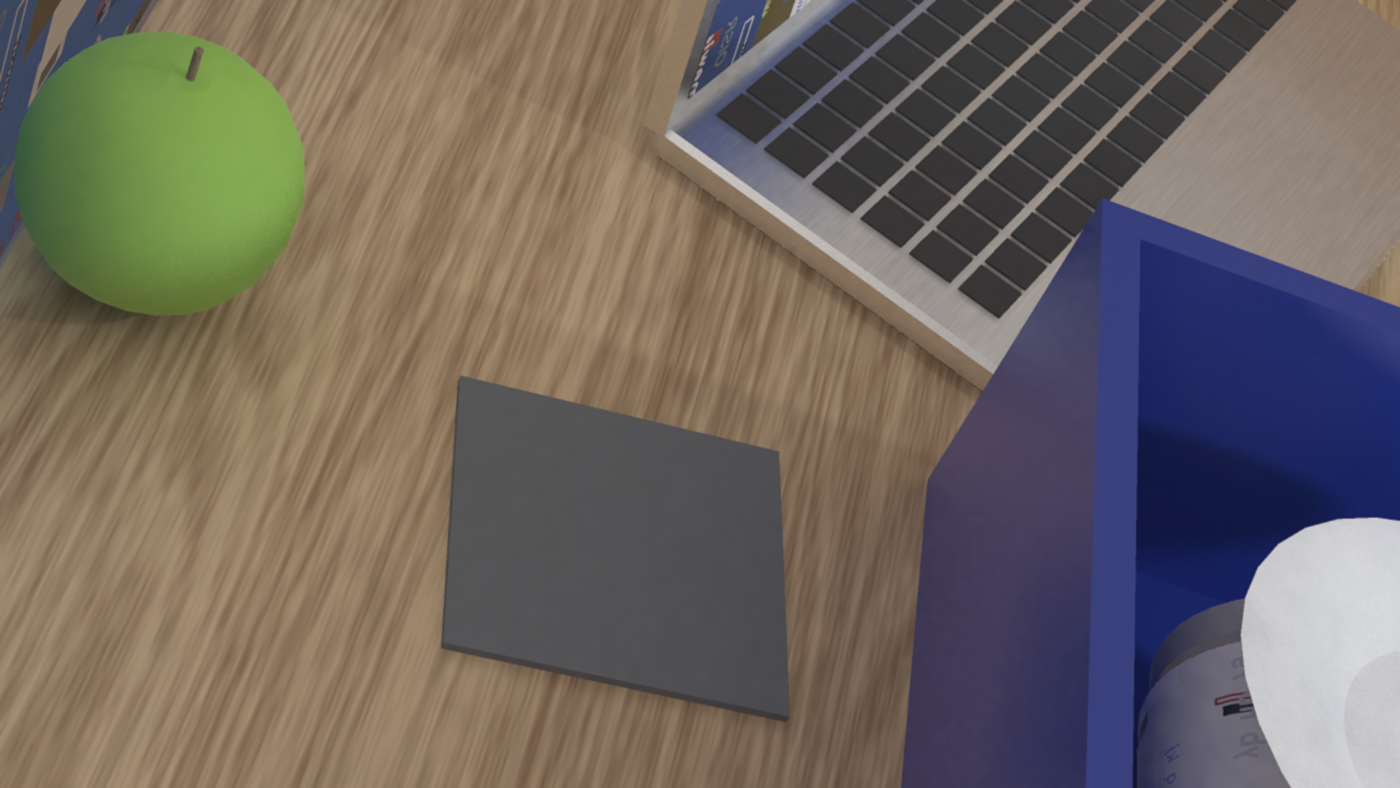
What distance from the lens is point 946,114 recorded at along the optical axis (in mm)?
976

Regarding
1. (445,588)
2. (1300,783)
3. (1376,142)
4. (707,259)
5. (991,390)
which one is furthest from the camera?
(1376,142)

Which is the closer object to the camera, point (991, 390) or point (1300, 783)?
point (1300, 783)

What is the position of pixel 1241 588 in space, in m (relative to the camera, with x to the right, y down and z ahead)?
(0.161, 0.058, 0.874)

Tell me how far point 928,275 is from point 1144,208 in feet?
0.335

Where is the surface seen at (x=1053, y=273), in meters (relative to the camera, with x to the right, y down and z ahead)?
(0.113, -0.039, 0.941)

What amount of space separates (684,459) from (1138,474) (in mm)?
131

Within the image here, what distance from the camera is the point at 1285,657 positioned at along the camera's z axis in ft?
2.423

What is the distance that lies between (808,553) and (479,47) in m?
0.210

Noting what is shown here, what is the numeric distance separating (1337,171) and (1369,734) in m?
0.337

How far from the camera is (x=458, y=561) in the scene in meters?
0.785

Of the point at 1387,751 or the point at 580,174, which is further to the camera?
the point at 580,174

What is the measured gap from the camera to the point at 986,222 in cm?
94.6

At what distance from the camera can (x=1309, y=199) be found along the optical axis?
101.8 cm

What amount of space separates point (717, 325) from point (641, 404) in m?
0.047

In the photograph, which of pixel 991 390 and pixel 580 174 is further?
pixel 580 174

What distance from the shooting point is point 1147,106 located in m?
1.019

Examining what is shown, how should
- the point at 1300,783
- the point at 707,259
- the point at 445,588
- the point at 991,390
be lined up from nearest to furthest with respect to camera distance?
1. the point at 1300,783
2. the point at 445,588
3. the point at 991,390
4. the point at 707,259

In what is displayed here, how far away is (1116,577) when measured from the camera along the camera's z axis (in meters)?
0.695

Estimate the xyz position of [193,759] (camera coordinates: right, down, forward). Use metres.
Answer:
(-0.123, 0.089, 0.717)

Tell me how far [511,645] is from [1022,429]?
0.149 meters

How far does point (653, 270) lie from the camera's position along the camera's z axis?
894 mm

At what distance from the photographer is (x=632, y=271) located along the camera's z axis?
890 mm
